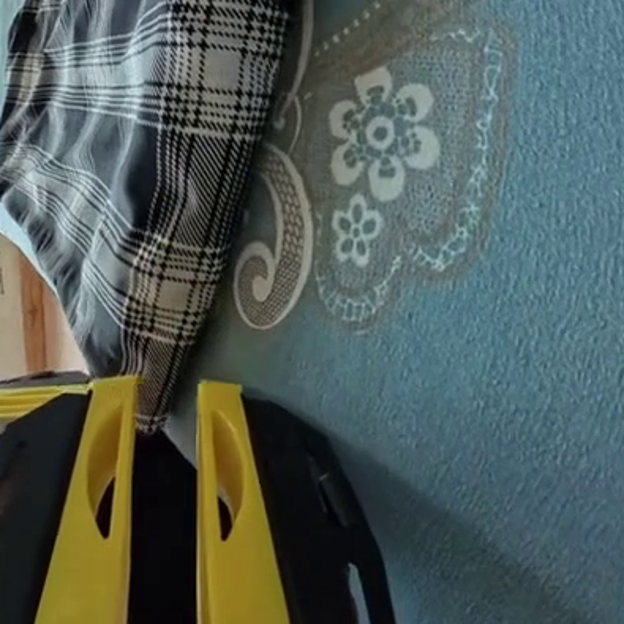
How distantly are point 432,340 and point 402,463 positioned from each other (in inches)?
1.18

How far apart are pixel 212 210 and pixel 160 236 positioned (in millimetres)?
19

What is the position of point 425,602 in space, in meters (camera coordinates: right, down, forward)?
(0.033, 0.069, 0.096)

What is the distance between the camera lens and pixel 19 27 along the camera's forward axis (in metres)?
0.24

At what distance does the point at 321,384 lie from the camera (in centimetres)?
12.2

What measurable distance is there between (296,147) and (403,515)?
100mm

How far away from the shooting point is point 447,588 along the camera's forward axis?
3.66 inches

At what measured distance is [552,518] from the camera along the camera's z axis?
0.257 ft

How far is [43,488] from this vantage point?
0.07 metres

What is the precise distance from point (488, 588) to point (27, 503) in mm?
100

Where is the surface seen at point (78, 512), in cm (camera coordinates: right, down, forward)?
(-4.0, 3.5, 6.5)

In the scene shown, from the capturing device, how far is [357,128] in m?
0.11

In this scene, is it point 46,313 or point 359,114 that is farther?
point 46,313

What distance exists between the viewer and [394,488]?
10.5 cm

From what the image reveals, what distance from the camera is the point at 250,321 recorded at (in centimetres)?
14.1

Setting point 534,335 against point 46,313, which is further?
point 46,313

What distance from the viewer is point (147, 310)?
14.3 cm

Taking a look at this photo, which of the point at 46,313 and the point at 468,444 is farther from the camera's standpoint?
the point at 46,313

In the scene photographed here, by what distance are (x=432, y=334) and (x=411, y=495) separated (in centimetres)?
3.8

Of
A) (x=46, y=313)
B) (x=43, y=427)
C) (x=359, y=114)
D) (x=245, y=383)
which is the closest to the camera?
(x=43, y=427)

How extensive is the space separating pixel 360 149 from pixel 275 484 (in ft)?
0.26

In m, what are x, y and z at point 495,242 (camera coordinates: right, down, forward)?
(0.037, -0.014, 0.087)

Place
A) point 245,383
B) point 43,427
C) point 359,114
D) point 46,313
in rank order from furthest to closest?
1. point 46,313
2. point 245,383
3. point 359,114
4. point 43,427
